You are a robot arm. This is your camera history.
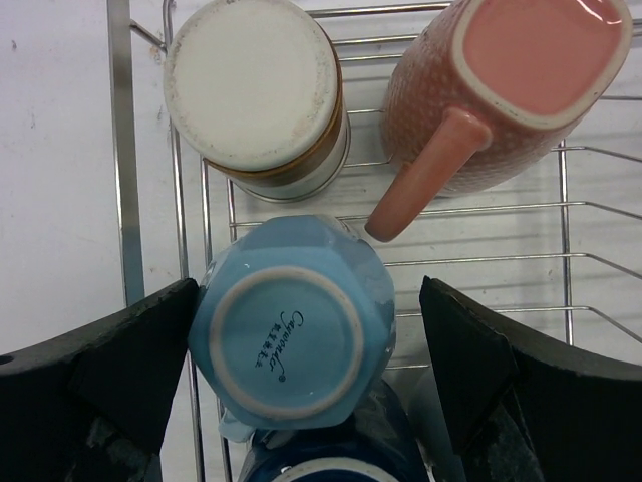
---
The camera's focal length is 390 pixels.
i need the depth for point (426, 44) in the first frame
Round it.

14 cm

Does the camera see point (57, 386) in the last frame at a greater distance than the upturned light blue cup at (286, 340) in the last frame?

nope

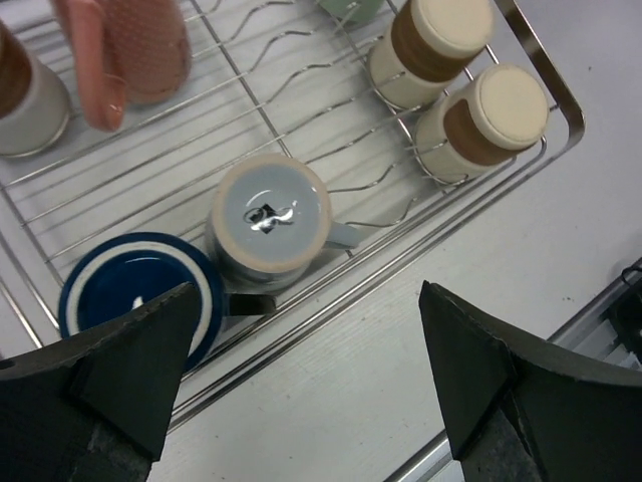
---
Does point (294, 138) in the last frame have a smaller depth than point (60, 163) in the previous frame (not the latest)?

nope

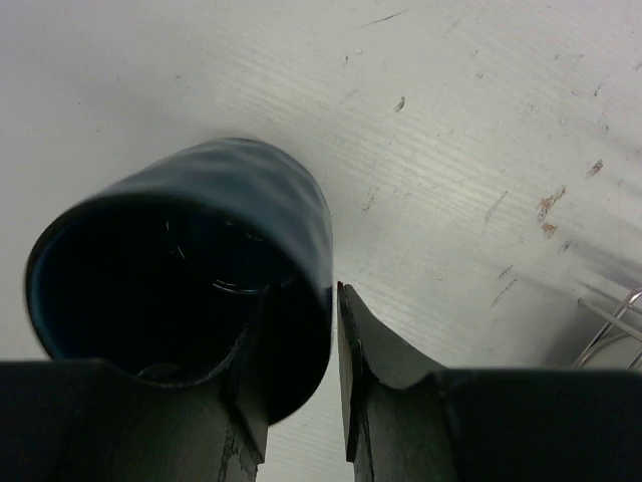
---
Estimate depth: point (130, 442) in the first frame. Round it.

10 cm

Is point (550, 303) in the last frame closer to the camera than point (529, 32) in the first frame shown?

nope

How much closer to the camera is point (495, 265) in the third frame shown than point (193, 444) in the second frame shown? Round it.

9 cm

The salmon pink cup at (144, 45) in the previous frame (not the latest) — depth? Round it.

24 cm

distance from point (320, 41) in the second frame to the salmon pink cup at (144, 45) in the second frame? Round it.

18 cm

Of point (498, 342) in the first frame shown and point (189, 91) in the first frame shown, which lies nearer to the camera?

point (498, 342) in the first frame shown

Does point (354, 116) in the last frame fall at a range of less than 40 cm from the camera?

yep

